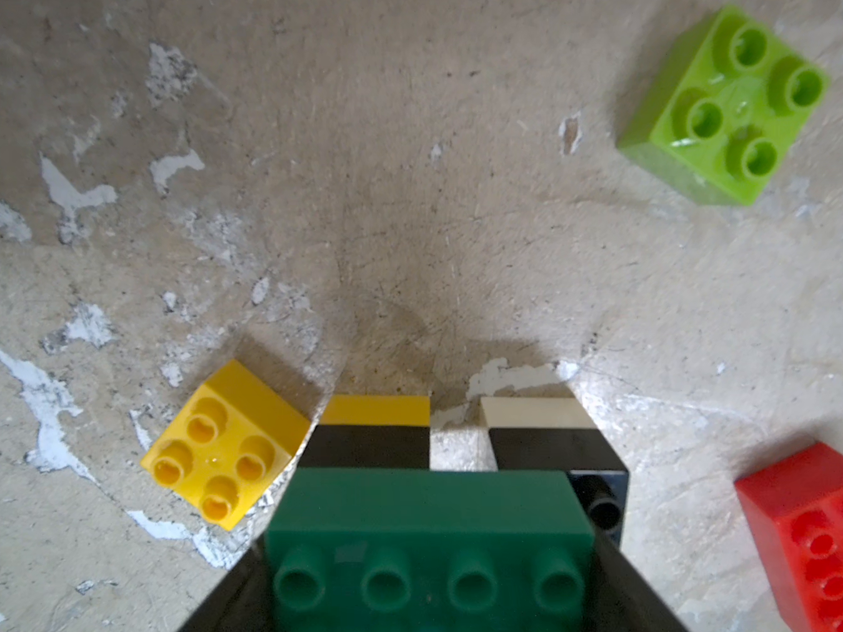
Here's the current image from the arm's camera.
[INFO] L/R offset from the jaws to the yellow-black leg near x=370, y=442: 1.7 centimeters left.
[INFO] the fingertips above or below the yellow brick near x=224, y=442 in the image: Below.
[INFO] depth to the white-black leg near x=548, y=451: 10.8 centimeters.
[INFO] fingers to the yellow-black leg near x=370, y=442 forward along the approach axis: 2.1 centimeters.
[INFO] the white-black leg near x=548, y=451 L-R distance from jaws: 2.9 centimeters right.
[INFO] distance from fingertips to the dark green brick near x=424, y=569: 2.0 centimeters.
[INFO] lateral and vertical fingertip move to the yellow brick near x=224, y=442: 6.0 centimeters left / 0.5 centimeters up.
